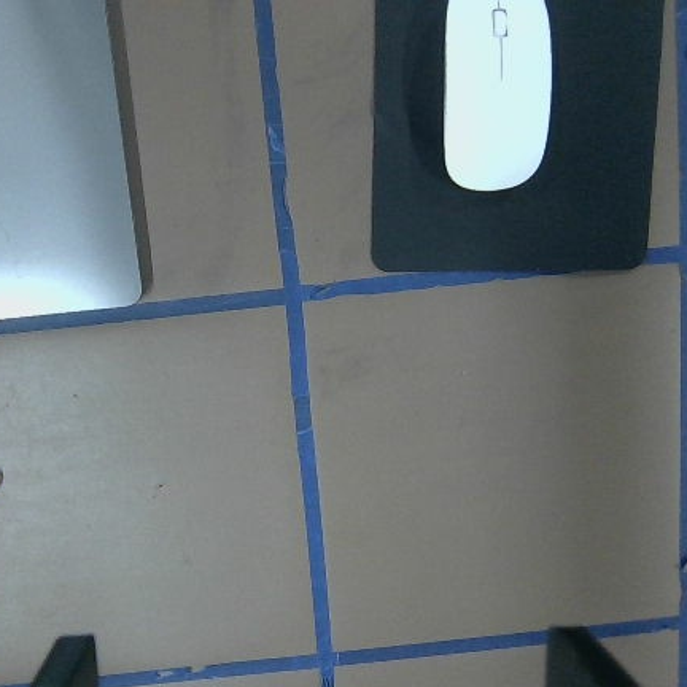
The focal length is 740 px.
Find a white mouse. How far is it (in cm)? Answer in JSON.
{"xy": [498, 99], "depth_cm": 40.9}
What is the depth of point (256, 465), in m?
0.46
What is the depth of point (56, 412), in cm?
45.0
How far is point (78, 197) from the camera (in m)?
0.42
